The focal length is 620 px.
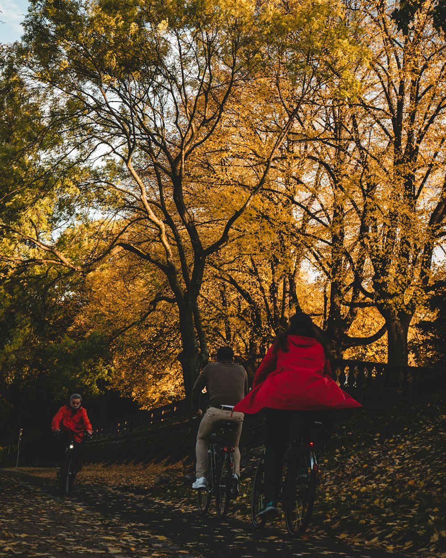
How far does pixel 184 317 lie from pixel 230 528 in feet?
30.2

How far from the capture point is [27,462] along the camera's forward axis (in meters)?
45.5

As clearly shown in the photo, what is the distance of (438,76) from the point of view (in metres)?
17.5

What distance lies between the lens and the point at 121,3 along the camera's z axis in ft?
46.9

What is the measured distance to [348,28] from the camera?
14922mm

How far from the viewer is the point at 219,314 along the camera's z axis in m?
23.5

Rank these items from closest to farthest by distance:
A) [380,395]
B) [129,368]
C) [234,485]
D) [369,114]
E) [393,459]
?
[234,485]
[393,459]
[380,395]
[369,114]
[129,368]

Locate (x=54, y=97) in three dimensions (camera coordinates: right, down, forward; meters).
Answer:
(-4.28, -4.59, 15.84)

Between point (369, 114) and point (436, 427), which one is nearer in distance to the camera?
point (436, 427)

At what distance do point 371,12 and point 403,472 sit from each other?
15139 mm

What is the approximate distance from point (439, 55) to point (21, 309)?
1331 centimetres

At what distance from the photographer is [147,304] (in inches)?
1021

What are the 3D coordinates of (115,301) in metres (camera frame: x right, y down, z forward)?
(-5.72, 1.17, 33.19)

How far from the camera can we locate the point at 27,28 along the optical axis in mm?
14523

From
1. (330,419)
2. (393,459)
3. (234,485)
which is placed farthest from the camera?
(393,459)

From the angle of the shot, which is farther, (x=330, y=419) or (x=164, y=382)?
(x=164, y=382)

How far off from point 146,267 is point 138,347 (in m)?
3.74

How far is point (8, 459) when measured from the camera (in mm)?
42562

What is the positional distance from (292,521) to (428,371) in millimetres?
9030

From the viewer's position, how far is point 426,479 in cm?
804

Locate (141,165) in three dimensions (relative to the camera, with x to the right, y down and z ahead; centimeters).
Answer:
(-257, -355, 1959)

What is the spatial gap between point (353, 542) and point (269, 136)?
1512cm

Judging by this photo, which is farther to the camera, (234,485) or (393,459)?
(393,459)
